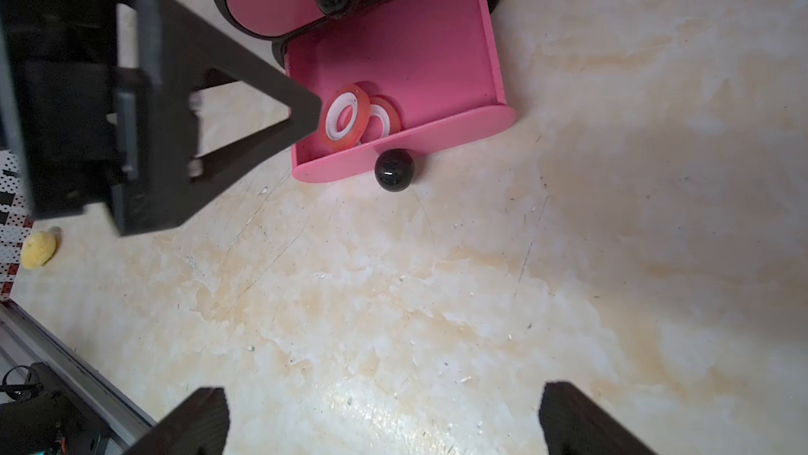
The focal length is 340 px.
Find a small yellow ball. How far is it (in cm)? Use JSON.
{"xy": [38, 248], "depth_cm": 50.1}
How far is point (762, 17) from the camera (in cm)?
20.4
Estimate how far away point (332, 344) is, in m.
0.287
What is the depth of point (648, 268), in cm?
20.5
